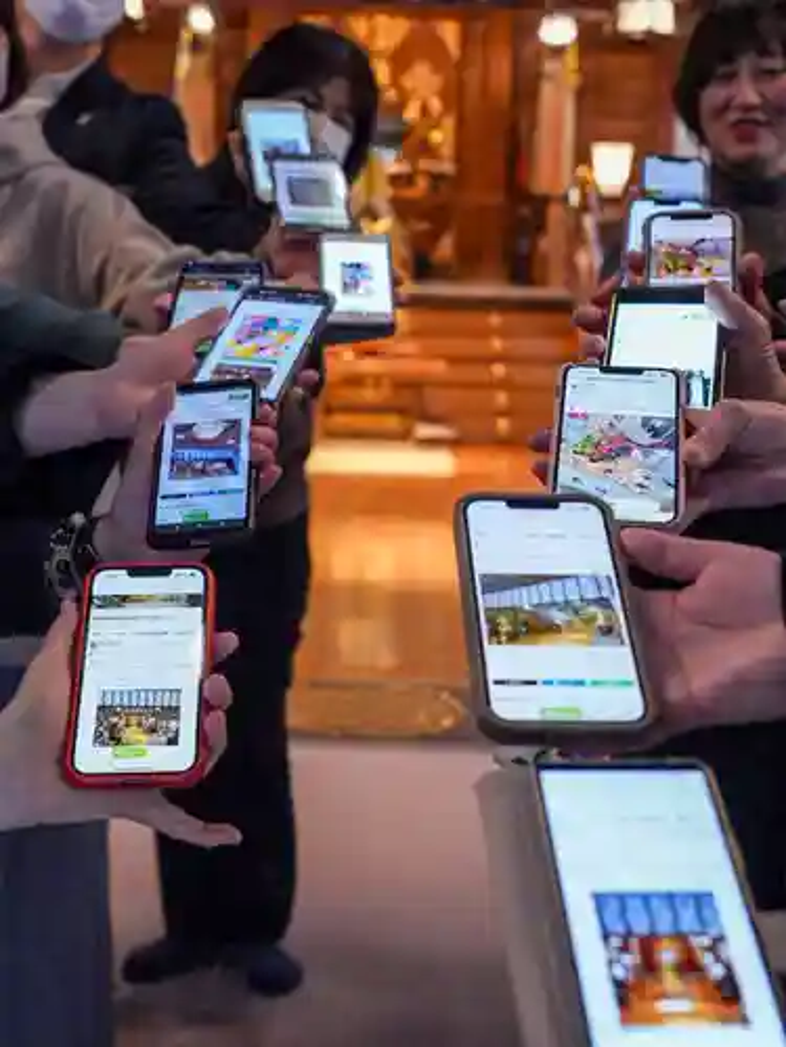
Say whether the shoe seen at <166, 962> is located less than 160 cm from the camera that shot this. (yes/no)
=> No.
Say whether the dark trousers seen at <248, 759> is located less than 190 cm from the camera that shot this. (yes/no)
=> No.
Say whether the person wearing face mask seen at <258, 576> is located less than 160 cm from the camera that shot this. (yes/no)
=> No.
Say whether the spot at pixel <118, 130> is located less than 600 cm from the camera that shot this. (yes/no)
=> Yes.
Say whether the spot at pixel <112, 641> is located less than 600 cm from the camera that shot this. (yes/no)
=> Yes.
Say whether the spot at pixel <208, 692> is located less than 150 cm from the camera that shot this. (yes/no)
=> No.
